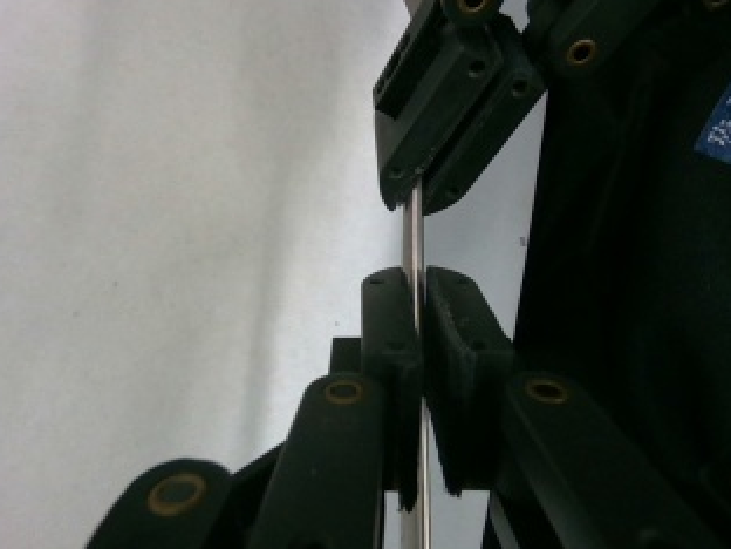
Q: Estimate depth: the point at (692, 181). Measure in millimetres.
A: The camera is 216 millimetres from the point at (692, 181).
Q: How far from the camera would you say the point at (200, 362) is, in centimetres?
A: 16.3 centimetres, roughly.
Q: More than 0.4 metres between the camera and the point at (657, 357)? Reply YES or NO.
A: NO
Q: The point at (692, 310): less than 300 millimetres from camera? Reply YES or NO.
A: YES
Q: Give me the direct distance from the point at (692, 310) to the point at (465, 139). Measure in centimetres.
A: The distance is about 15.7 centimetres.
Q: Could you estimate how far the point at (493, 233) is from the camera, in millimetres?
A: 181 millimetres, roughly.
